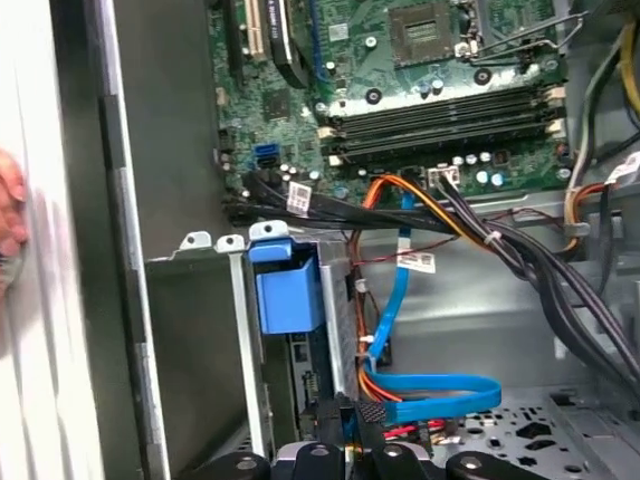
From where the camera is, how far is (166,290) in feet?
0.803

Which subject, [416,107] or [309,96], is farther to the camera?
[309,96]

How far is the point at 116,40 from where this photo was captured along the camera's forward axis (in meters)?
0.194

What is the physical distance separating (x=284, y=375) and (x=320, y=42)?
0.245 m

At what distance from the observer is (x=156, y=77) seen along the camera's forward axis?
240 mm

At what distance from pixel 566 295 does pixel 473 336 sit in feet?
0.363

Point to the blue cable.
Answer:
[440,406]

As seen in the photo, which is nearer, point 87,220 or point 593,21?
point 87,220

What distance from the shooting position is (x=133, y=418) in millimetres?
185

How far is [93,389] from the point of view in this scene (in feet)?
0.619

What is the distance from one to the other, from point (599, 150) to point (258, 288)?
252 millimetres

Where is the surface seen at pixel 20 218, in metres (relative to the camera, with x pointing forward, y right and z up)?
(0.404, -0.275, 0.020)

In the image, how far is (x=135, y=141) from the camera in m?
0.201

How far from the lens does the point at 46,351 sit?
40.1 cm

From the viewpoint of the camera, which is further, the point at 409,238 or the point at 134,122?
the point at 409,238

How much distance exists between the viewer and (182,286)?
26.5 centimetres

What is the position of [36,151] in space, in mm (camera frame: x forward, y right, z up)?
(404, -260, 81)

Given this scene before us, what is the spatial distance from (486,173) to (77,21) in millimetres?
246
